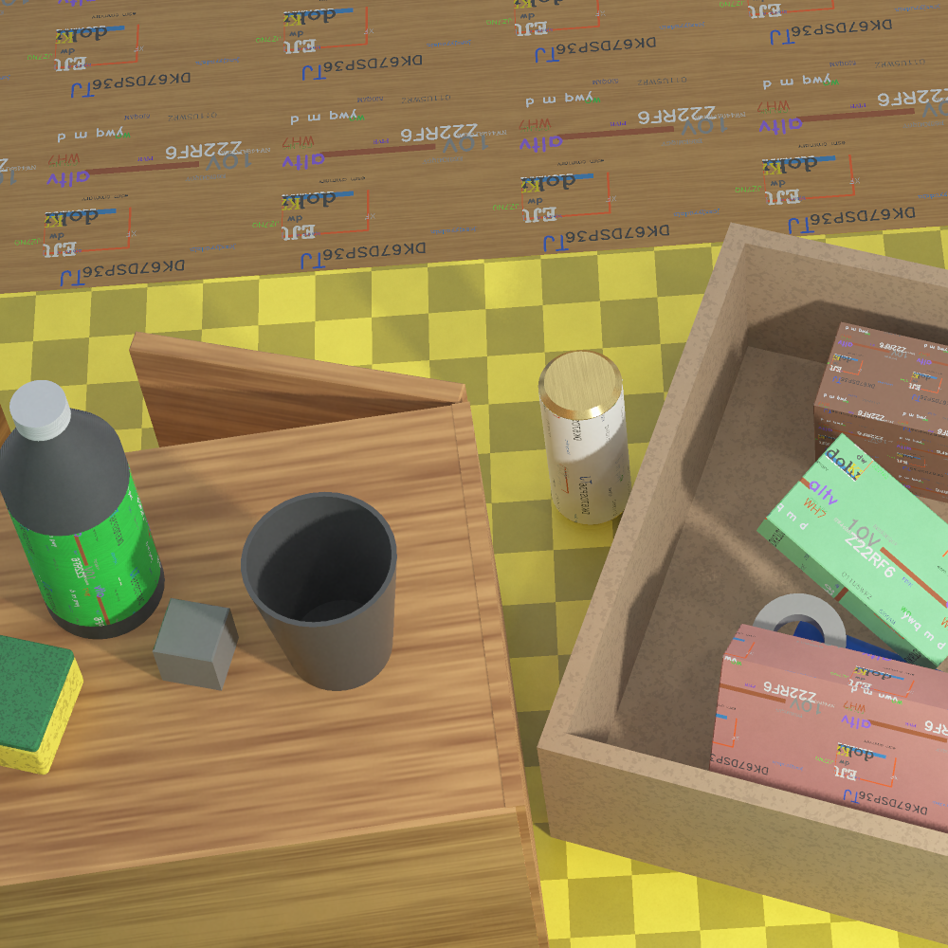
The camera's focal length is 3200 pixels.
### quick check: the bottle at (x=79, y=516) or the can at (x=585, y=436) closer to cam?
The bottle

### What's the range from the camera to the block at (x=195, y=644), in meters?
1.77 m

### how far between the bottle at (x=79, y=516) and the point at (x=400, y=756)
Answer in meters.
0.22 m

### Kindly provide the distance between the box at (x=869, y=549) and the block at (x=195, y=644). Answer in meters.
0.43 m

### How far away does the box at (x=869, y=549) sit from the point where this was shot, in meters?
1.93 m

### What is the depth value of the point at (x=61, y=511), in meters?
1.71 m

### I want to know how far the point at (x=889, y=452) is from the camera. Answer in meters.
2.05 m

